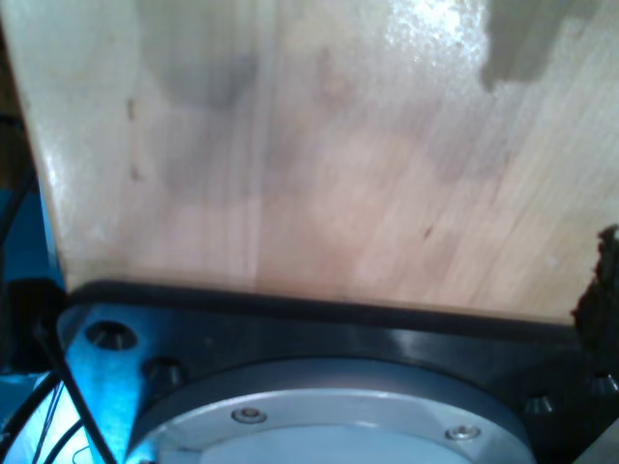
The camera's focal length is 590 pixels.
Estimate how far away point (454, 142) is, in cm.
10.7
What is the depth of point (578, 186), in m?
0.114
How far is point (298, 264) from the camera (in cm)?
13.0
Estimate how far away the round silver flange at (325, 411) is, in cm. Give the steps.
Actual size ≈ 9.1 cm
Endpoints: (149, 411), (509, 411)
Apparent size = 509 - 149 = 360 px
Distance = focal length · actual size / apparent size = 590 · 9.1 / 360 = 14.9 cm
